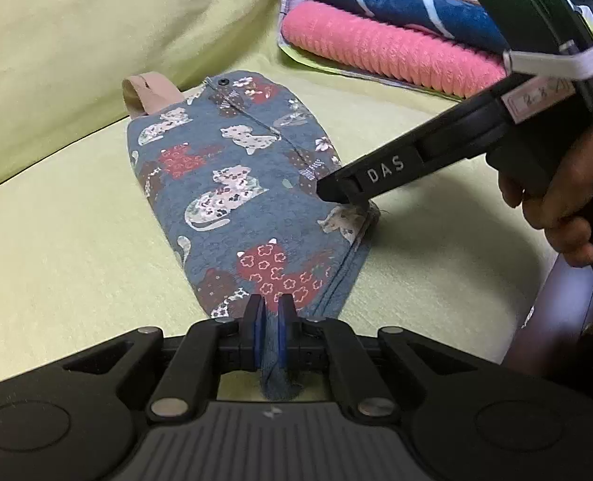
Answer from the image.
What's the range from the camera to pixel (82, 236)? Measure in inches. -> 10.0 inches.
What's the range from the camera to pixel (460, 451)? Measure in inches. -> 1.8 inches.
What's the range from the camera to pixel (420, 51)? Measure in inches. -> 16.8 inches.
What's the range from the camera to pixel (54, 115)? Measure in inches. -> 15.7 inches.
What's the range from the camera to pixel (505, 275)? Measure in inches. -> 8.2 inches.
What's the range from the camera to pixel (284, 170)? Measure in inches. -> 9.4 inches.
